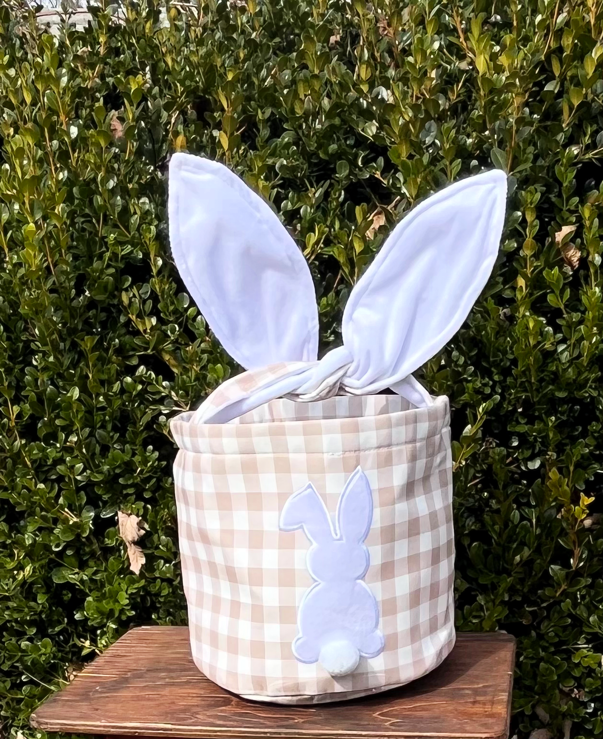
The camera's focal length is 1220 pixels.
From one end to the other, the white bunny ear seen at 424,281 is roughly 0.219 metres.
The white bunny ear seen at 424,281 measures 0.089 metres across.
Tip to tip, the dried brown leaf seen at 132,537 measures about 0.067 metres.
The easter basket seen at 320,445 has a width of 0.228 metres.
